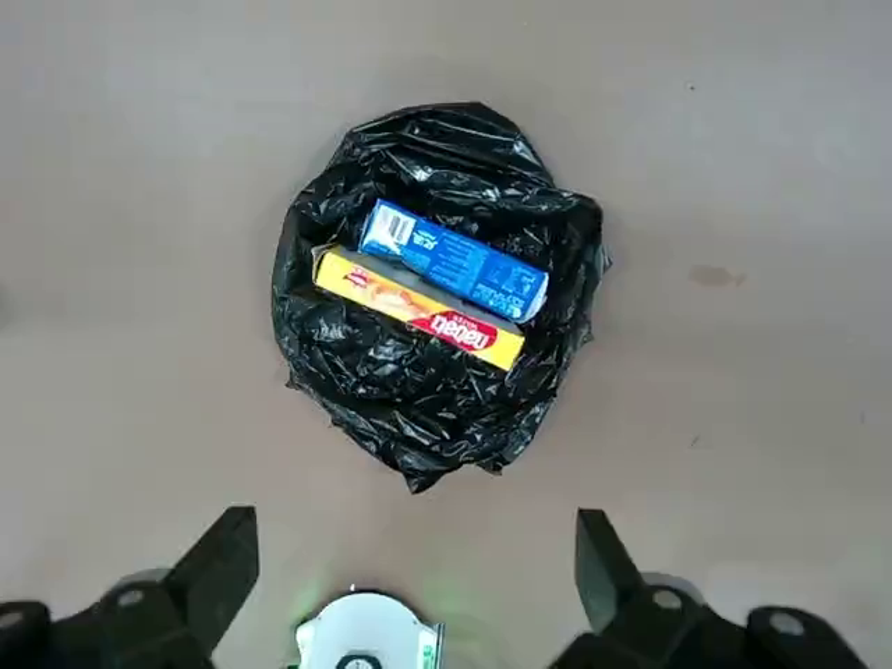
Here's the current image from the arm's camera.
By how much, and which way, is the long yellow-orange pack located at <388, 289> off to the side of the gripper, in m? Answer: It comes to 0.051 m left.
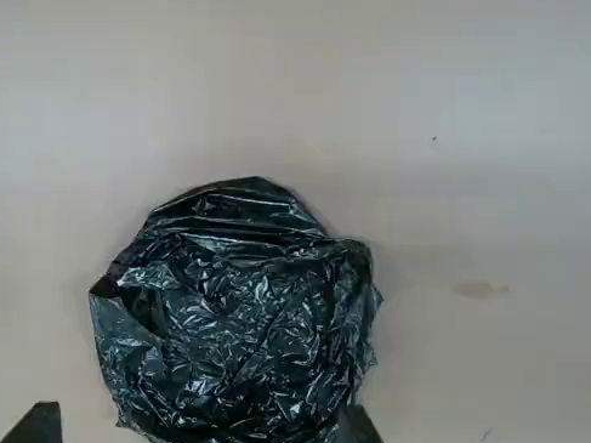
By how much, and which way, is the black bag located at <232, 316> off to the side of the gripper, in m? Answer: It comes to 0.007 m right.
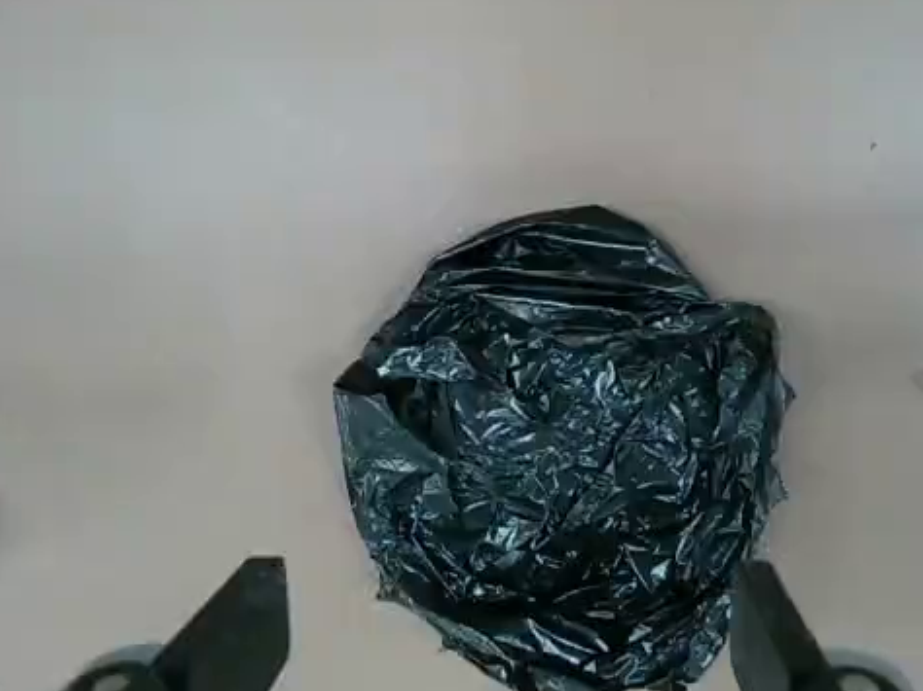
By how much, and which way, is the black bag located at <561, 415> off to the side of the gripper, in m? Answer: It comes to 0.007 m right.
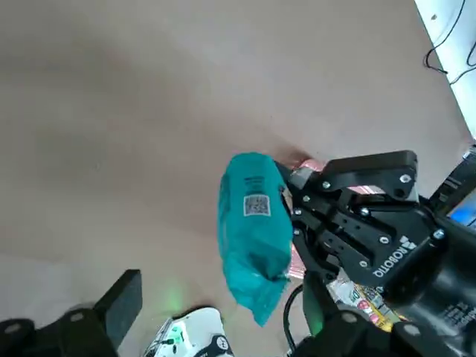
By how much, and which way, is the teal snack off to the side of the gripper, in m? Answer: It comes to 0.017 m right.
